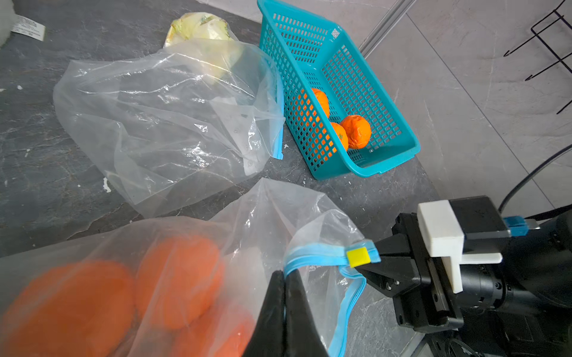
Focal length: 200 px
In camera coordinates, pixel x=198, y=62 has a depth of 31.1 centimetres.
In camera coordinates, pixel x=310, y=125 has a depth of 33.4 centimetres.
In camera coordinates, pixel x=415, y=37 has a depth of 68.9 centimetres.
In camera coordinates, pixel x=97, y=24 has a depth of 29.5 centimetres.
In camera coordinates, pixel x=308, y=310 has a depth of 7.1 centimetres.
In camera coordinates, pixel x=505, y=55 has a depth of 53.0 centimetres.
